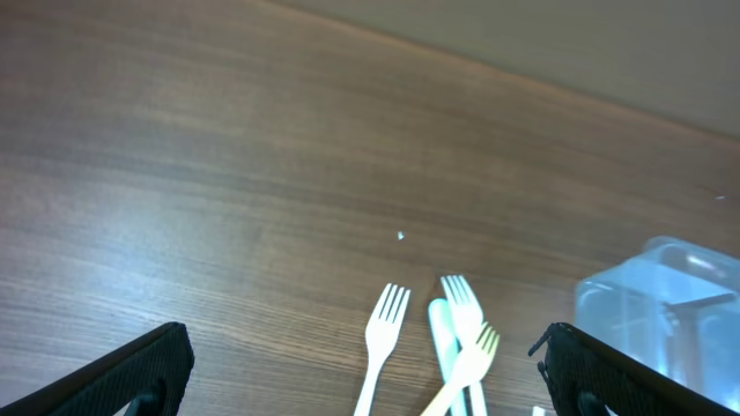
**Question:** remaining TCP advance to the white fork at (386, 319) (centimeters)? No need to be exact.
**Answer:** 18 centimeters from the fingertips.

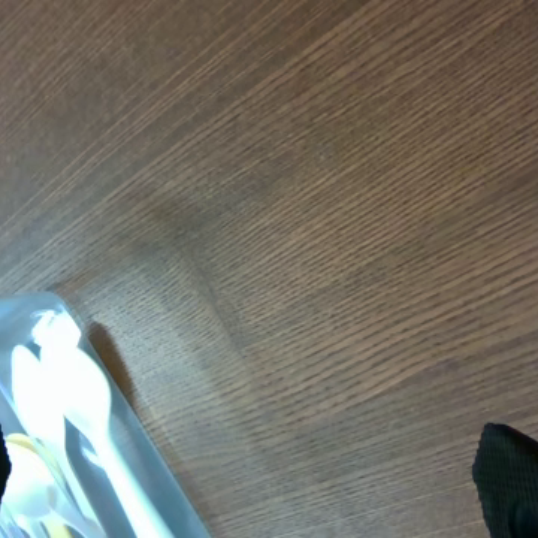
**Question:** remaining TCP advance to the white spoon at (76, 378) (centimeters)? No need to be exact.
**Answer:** 14 centimeters from the fingertips.

